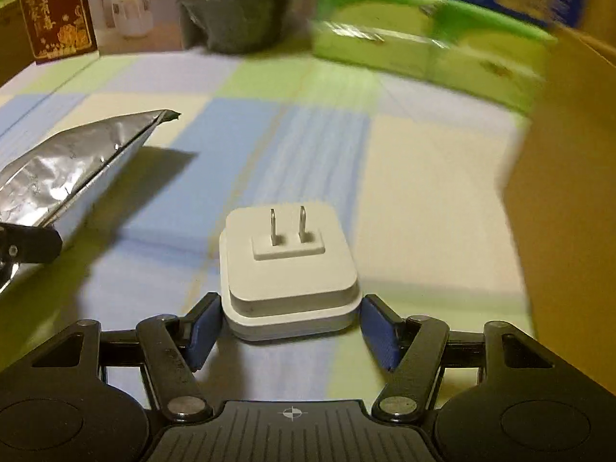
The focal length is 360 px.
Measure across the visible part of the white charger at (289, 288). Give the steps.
Actual size ≈ 5.7 cm
Opposite edges: (281, 204), (295, 336)
Size in pixels = √((295 - 281)² + (336 - 204)²) = 133 px
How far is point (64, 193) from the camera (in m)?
0.16
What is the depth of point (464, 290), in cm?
17.4
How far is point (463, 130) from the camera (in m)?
0.28
